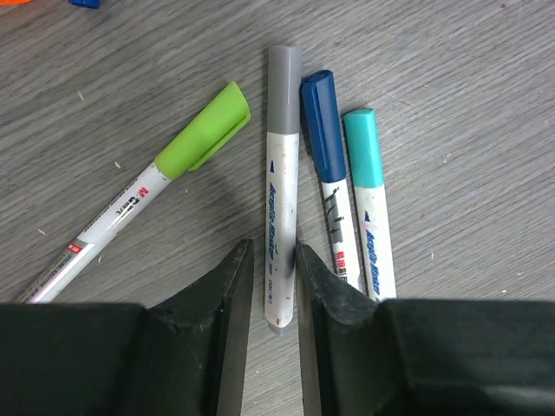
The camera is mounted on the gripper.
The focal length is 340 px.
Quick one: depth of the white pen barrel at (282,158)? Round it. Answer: It's 13 cm away.
